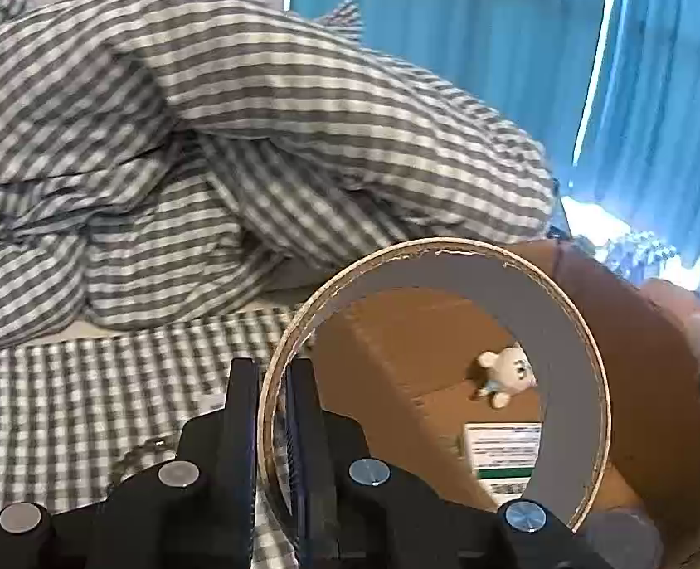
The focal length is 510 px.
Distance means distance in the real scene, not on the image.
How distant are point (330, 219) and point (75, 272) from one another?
26.7 centimetres

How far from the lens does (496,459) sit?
314 millimetres

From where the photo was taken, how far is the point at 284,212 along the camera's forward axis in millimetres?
463

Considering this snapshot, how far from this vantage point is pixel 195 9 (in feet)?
1.189

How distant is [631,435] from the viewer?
0.407 m

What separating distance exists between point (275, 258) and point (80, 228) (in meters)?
0.211

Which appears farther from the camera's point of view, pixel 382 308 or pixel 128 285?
pixel 128 285

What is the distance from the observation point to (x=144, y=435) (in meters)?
0.410

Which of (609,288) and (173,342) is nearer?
(609,288)

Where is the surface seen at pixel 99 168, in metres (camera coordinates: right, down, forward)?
(-0.233, -0.108, 0.431)

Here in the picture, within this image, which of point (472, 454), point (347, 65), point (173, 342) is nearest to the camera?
point (472, 454)

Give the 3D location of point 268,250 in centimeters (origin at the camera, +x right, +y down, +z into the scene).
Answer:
(-8.8, -3.7, 54.7)

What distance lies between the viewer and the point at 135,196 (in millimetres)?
447

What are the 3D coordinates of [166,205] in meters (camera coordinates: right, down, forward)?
(-0.187, -0.081, 0.497)

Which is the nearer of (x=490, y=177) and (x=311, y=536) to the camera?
(x=311, y=536)

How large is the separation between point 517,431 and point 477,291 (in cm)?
22.0

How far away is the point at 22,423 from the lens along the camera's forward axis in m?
0.390

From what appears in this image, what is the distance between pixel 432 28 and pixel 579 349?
1.723 m

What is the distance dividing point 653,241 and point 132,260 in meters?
1.948

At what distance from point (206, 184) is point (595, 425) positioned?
1.472ft

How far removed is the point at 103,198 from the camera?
0.430 meters

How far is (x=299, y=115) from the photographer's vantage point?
0.390 m

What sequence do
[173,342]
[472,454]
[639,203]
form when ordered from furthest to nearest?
[639,203] → [173,342] → [472,454]
